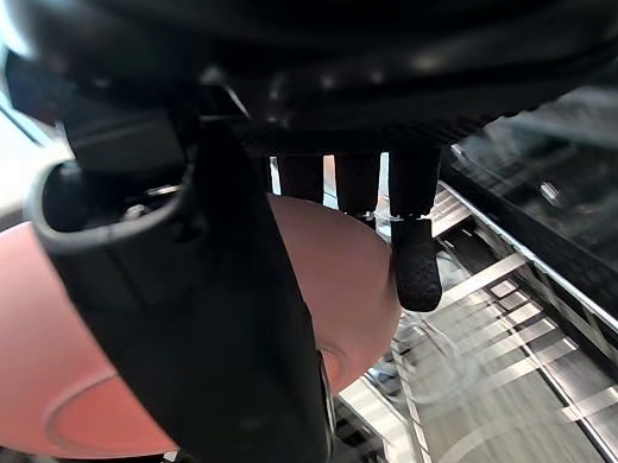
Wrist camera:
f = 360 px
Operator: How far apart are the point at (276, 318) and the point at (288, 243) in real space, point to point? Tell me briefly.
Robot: I get 3.5 cm.
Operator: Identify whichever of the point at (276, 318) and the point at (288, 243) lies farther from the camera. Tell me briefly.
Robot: The point at (288, 243), I'd say.
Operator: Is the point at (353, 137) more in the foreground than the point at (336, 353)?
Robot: yep
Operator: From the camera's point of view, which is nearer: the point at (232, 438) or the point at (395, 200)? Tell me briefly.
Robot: The point at (232, 438) is in front.
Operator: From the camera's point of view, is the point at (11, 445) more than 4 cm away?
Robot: yep
